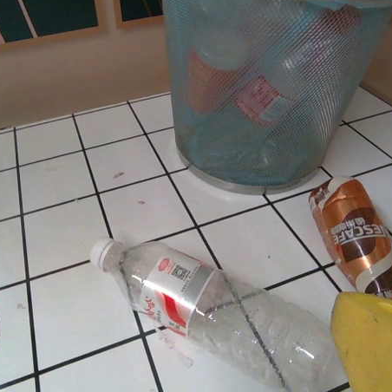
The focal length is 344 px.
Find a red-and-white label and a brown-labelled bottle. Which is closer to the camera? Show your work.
Red-and-white label: at (180, 292), depth ≈ 28.4 cm
Brown-labelled bottle: at (354, 237), depth ≈ 32.5 cm
Comparison: 28.4 < 32.5
Answer: red-and-white label
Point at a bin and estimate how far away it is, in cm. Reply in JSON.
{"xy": [267, 80], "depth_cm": 31.5}
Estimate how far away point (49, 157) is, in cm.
51.9
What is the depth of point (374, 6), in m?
0.263
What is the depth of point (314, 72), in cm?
30.5
